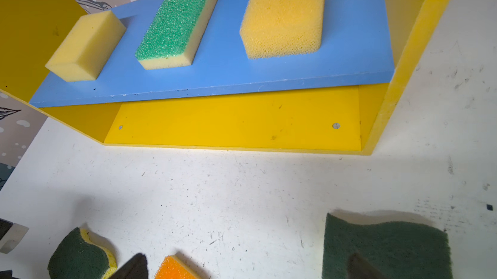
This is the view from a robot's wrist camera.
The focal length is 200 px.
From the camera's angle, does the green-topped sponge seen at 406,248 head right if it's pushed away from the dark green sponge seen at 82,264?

yes

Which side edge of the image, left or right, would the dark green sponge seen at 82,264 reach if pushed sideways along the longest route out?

right

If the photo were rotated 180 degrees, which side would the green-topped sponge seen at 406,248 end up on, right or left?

left

